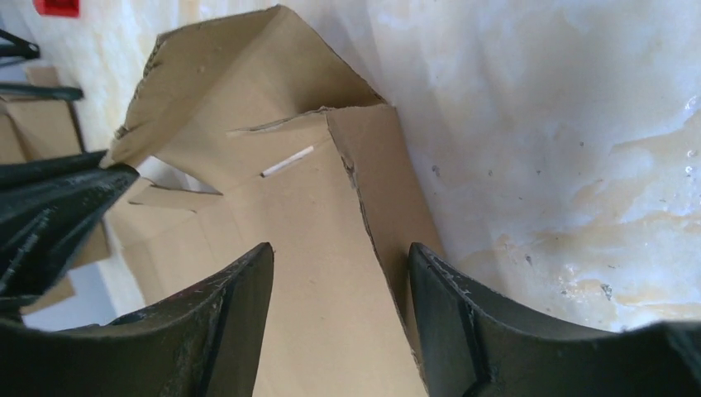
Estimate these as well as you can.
To line up with the cardboard at (256,113), the gripper must shift left.
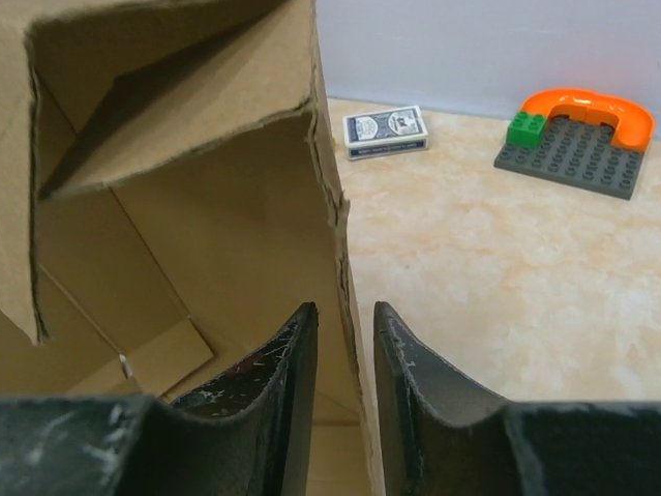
To line up with the cardboard at (133,206), the gripper must shift left.
